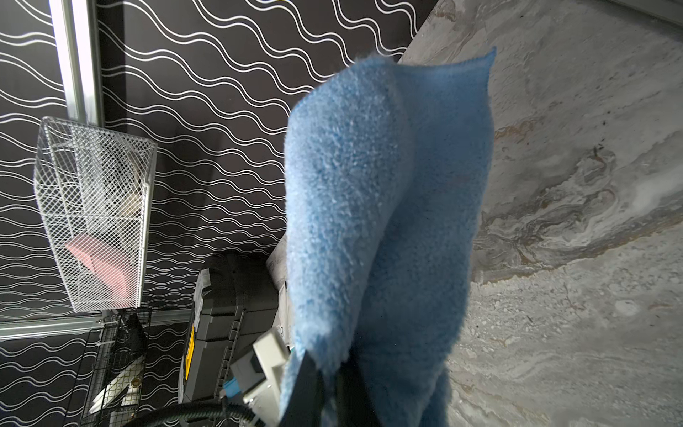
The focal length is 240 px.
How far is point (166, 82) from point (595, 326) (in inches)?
21.59

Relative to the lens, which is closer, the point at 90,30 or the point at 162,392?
the point at 90,30

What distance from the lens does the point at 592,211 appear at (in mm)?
189

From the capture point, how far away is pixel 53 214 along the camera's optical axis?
1.236ft

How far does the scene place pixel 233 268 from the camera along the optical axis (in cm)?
67.2

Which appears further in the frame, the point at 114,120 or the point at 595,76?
the point at 114,120

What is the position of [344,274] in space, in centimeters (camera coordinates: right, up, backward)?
(0.4, -1.9, -7.6)

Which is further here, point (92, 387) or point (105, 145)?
point (92, 387)

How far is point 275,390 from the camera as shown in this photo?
0.740 ft

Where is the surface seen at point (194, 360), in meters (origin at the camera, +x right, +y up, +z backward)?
(-0.344, -0.349, -0.593)

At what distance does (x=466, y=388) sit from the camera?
0.812ft

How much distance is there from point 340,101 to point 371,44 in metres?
0.363

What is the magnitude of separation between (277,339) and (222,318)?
0.401 m

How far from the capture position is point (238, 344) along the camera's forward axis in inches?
24.17

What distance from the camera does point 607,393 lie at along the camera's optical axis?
0.173 m

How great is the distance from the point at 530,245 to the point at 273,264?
628mm

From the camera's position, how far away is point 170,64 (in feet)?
1.121
